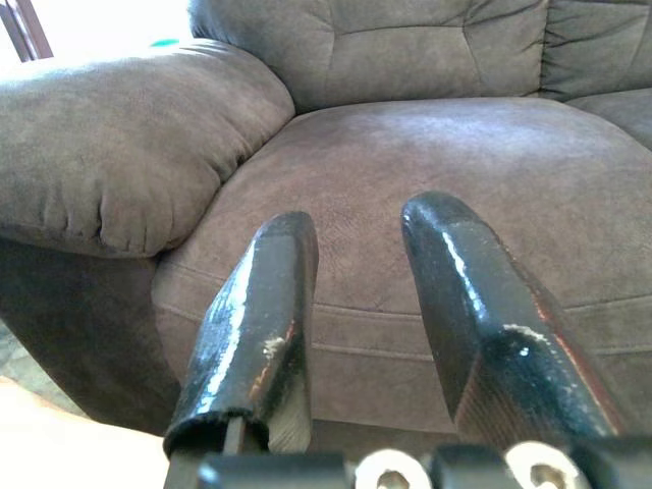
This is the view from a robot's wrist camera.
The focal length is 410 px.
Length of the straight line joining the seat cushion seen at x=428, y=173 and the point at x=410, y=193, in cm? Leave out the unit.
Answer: 3.6
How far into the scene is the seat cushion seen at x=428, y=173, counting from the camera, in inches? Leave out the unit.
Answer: 16.0
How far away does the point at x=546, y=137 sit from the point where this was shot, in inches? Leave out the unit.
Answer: 17.8
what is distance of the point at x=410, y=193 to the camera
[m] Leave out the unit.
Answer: 0.387
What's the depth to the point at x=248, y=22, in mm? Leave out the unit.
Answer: 722
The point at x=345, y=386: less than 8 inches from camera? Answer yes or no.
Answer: no
